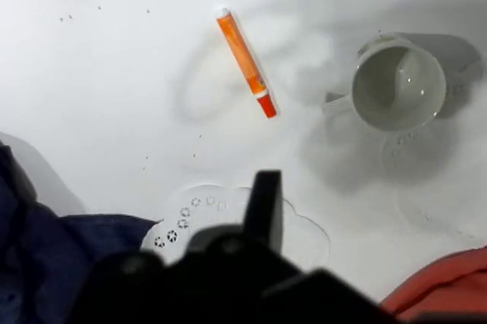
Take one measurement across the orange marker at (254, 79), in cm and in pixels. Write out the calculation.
Real span ~ 12.9 cm
Edge pixels: (222, 13), (273, 117)
Apparent span = sqrt((273 - 222)**2 + (117 - 13)**2) = 116 px
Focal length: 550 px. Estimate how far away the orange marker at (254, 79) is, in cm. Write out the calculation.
Depth = focal length * real span / apparent span = 550 * 12.9 / 116 = 61.2 cm
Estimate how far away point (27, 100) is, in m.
0.626
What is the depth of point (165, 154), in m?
0.661
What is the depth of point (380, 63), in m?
0.587
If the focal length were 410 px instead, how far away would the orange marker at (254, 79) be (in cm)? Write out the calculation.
Depth = focal length * real span / apparent span = 410 * 12.9 / 116 = 45.6 cm
